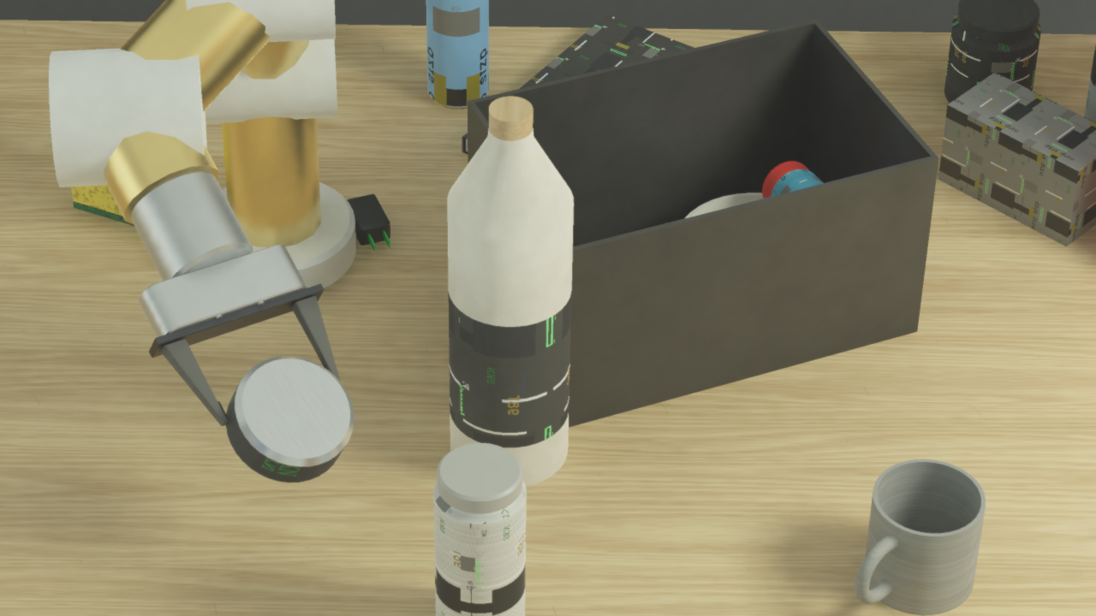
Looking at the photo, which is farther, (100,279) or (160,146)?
(100,279)

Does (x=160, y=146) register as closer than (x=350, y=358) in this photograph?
Yes

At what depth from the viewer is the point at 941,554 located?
1976mm

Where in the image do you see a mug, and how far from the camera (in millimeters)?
(913,555), 1979 millimeters

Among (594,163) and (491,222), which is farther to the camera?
(594,163)

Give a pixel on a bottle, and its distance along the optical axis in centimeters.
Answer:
[510,296], 199.3 centimeters

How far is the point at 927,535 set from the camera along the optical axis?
196.5 cm

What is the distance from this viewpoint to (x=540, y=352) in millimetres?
2033

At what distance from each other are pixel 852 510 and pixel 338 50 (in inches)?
28.06

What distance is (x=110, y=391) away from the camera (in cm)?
218.6

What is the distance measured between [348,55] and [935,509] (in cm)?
76.1

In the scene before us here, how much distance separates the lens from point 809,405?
218.3 cm

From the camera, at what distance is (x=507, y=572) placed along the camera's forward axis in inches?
76.03

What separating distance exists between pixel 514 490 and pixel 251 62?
17.02 inches

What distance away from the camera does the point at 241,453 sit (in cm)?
197.0

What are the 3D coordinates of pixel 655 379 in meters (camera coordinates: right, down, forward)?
(0.081, 0.054, 2.167)

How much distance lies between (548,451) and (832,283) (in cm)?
26.2

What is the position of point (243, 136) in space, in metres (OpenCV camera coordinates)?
(-0.234, -0.132, 2.204)

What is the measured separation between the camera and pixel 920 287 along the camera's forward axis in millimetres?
2223
